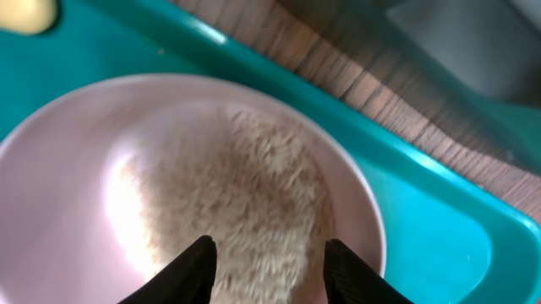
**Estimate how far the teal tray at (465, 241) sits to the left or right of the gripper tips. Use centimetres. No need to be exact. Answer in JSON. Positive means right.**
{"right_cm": 10}

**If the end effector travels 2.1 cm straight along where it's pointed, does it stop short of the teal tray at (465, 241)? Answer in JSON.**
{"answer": true}

